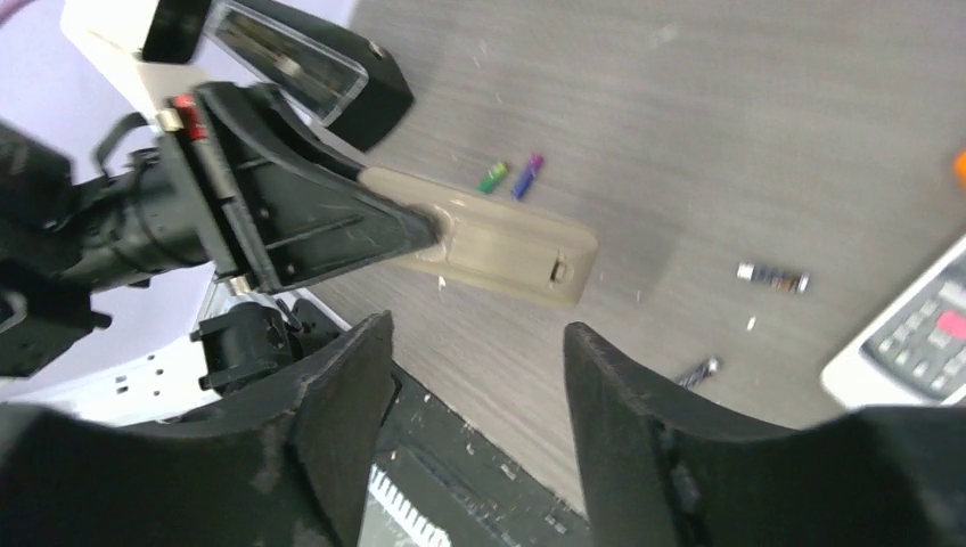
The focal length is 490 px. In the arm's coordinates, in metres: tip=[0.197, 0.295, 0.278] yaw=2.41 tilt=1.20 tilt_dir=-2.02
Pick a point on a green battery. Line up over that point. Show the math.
Green battery: pixel (498, 171)
Going straight down, the gripper lands at: (686, 365)
Error right in the image ≈ -0.151 m
Error up in the image ≈ 0.183 m
Image right, in the arm's axes = (cos(yaw), sin(yaw)) = (cos(2.41), sin(2.41)) = (-0.744, 0.668)
Image up, in the arm's axes = (-sin(yaw), cos(yaw)) = (-0.668, -0.744)
Move = error right × image right + error up × image up = -0.151 × (-0.744, 0.668) + 0.183 × (-0.668, -0.744) = (-0.010, -0.237) m
Target = tip + move = (0.197, 0.295) + (-0.010, -0.237) = (0.187, 0.058) m
Length of the move = √((-0.010)² + (-0.237)²) = 0.237 m
Lined up before the move (within 0.02 m)? 0.237 ≥ 0.02, so no
